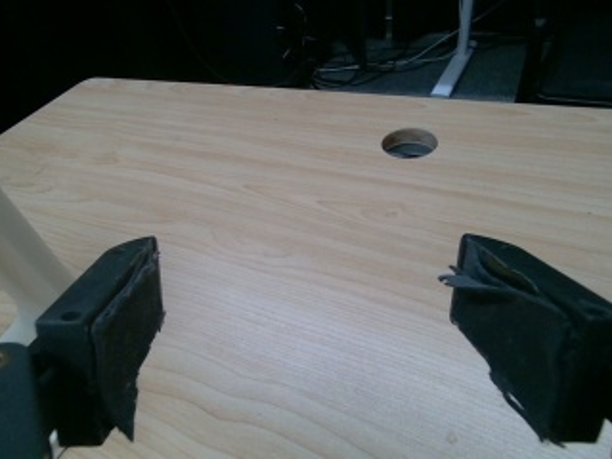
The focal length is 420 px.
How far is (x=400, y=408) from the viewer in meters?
0.227

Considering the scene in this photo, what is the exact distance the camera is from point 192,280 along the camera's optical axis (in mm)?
311

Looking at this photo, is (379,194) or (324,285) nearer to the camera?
(324,285)

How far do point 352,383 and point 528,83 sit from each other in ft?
3.009

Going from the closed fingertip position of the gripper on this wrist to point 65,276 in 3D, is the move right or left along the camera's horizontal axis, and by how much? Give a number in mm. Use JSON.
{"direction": "left", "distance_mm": 127}

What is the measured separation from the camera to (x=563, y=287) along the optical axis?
7.5cm

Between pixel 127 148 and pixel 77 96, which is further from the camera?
pixel 77 96

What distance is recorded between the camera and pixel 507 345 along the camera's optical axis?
0.082m

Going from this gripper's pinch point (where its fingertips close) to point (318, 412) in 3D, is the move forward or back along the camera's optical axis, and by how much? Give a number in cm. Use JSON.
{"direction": "forward", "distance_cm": 11.7}

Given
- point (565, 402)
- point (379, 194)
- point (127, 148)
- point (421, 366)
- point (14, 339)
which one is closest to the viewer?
point (565, 402)

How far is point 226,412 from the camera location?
23.5cm

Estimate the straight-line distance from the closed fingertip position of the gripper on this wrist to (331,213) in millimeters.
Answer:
233

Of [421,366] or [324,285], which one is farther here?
[324,285]

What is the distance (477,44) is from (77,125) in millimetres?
1920

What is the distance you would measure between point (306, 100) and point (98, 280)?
44.7 centimetres

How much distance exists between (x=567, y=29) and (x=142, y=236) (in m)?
1.120

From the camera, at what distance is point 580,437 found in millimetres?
71

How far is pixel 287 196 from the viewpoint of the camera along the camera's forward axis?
0.367 metres

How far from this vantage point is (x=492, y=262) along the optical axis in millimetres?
89

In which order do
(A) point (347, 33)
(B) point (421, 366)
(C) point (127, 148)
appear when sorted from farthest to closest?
1. (A) point (347, 33)
2. (C) point (127, 148)
3. (B) point (421, 366)

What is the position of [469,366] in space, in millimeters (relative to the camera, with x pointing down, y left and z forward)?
(76, -91, 240)

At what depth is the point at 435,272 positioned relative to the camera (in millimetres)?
289

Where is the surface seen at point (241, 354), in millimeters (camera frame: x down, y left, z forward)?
(79, 41, 261)

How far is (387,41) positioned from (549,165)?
79.07 inches

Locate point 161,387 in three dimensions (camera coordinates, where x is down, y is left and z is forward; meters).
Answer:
(0.098, 0.090, 0.251)

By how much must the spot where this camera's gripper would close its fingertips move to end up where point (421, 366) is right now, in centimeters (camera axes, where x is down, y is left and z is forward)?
(7.2, -6.6, 13.0)

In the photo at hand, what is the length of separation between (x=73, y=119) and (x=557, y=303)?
62.4cm
